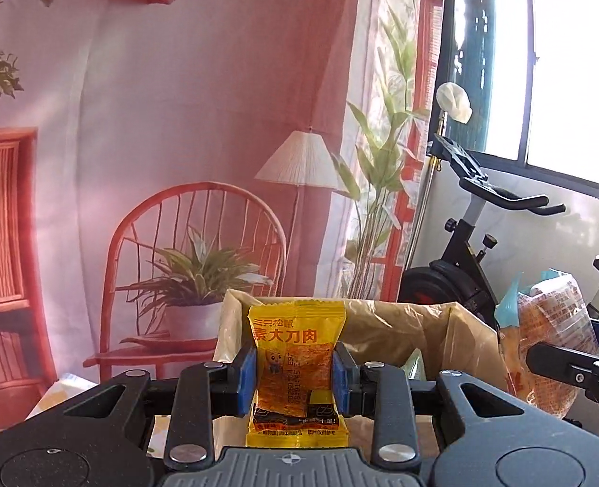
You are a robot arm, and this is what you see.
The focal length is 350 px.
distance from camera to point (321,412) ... 5 in
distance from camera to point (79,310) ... 21 in
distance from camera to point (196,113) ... 23 in
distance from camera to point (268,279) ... 32 in
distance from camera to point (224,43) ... 23 in
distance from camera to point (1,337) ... 17 in
